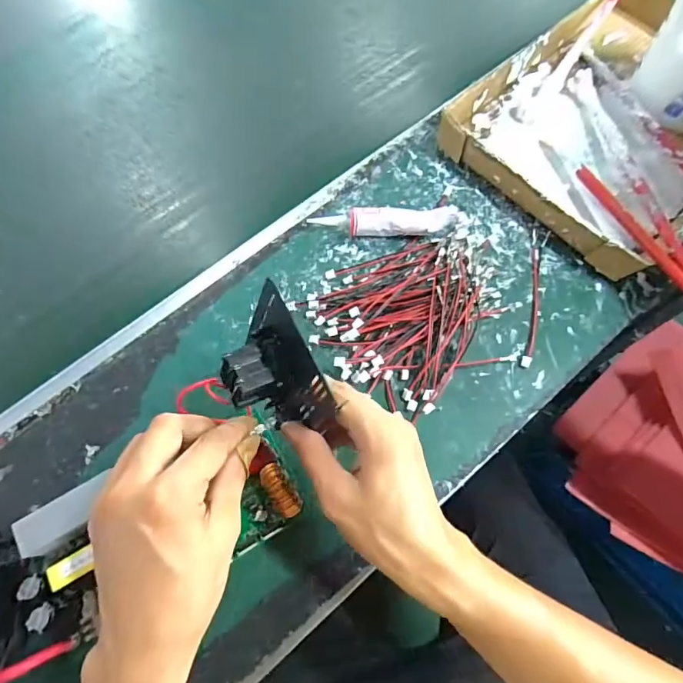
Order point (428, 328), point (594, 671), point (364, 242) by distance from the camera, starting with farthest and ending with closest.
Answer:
point (364, 242)
point (428, 328)
point (594, 671)

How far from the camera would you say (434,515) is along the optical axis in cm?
26.8

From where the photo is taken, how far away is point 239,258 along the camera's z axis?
0.423 metres

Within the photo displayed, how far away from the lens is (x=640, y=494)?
78.8cm

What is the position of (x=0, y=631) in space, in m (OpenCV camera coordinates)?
(-0.225, 0.191, 0.293)

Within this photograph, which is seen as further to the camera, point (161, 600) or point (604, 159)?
point (604, 159)

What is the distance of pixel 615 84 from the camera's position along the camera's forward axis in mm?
473

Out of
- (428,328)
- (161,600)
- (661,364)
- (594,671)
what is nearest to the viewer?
(161,600)

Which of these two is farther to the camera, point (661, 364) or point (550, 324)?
point (661, 364)

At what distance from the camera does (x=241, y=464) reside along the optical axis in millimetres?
277

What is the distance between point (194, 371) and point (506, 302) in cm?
27.9

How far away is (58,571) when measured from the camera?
284 mm

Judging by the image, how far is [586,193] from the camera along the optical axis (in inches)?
16.97

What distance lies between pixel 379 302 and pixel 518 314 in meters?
0.124

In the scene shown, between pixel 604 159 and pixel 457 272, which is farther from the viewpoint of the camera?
pixel 604 159

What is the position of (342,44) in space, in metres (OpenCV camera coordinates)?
(0.004, -0.936, 1.402)

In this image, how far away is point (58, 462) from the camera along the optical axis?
1.188 feet

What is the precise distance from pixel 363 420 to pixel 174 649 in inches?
5.83

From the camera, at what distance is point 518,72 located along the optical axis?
0.487 m

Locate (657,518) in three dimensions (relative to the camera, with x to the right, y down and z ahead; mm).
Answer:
(546, 307, 770)

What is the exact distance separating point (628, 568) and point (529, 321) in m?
0.874

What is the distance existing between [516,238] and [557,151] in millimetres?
111

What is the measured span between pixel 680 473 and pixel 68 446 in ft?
3.039
